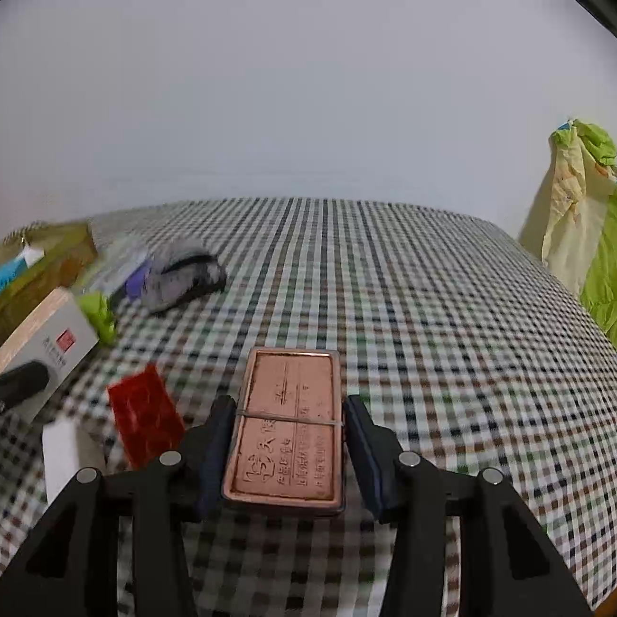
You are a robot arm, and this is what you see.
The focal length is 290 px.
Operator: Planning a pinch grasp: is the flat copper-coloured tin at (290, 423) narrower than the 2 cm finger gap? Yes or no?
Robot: No
